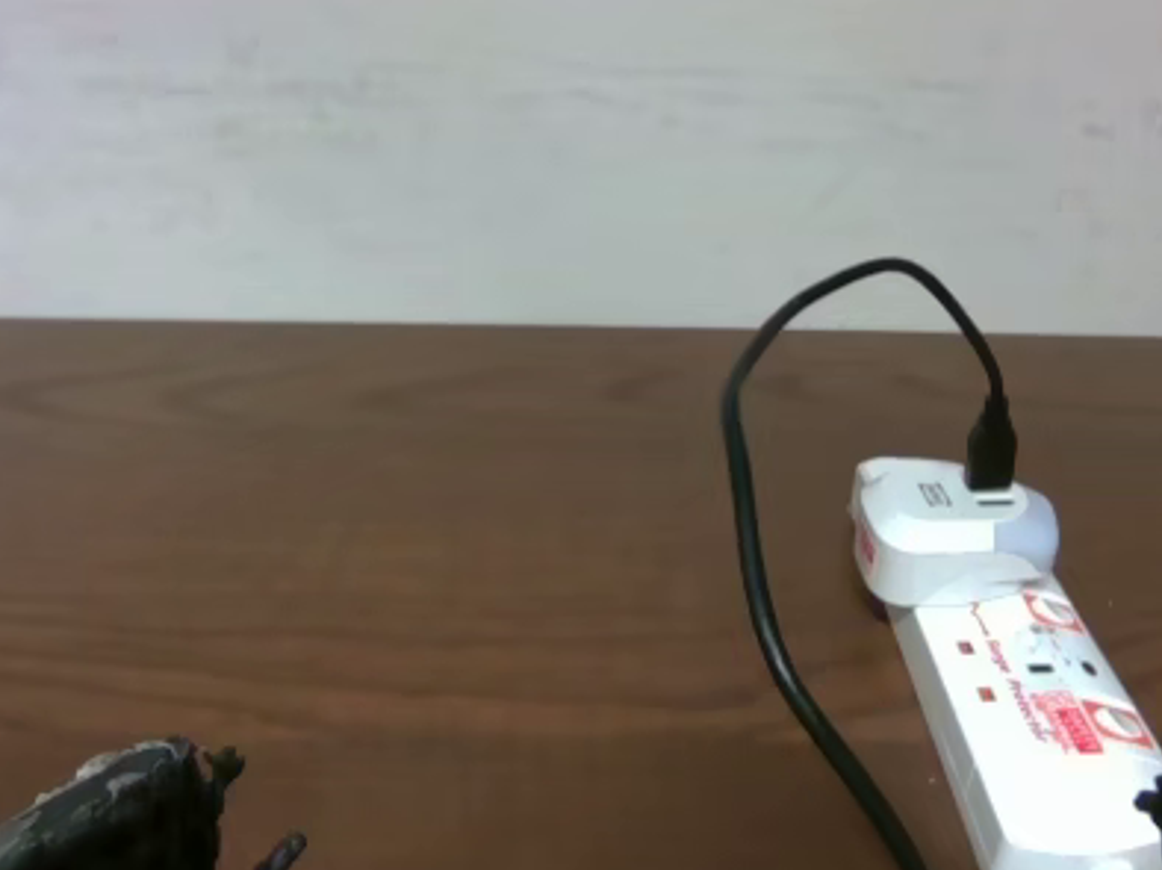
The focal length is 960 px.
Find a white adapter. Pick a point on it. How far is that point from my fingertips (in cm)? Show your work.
Where the fingertips would meet: pixel (673, 830), depth ≈ 9.5 cm
White adapter: pixel (1048, 747), depth ≈ 28.3 cm
Ahead = object depth - fingertip depth = 28.3 - 9.5 = 18.8 cm
Right of the fingertips ≈ 11.1 cm
Down from the fingertips ≈ 4.5 cm
Distance = √(ahead² + right² + down²) = √(18.8² + 11.1² + 4.5²) = 22.3 cm
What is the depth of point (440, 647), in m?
0.350
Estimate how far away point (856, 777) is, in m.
0.300
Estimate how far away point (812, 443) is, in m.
0.478
